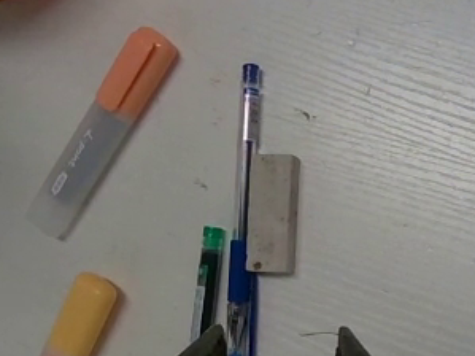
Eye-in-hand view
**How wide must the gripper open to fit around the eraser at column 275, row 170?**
Looks like 22 millimetres.

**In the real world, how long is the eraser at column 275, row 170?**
54 millimetres end to end.

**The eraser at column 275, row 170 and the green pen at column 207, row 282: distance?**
Roughly 63 millimetres in a straight line.

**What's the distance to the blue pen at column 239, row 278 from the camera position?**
About 294 millimetres from the camera.

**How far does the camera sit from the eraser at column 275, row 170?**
287 millimetres.

